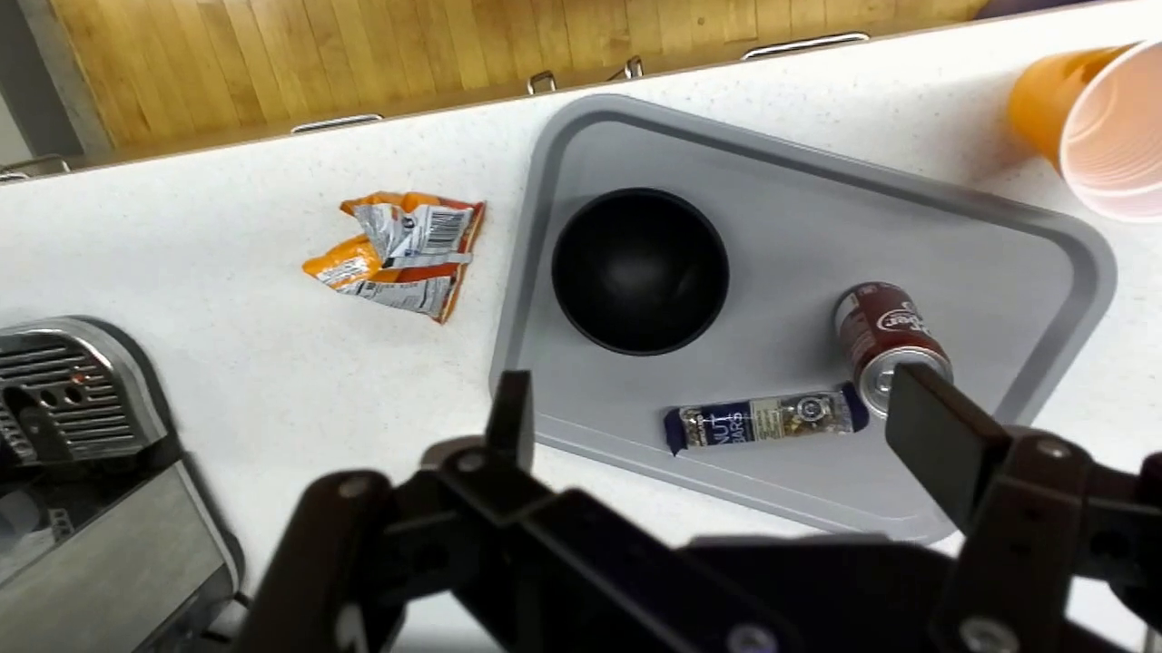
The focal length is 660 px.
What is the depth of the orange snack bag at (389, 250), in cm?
50.8
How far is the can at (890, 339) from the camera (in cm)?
40.9
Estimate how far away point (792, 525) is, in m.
0.599
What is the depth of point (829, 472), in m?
0.566
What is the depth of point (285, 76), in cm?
142.4
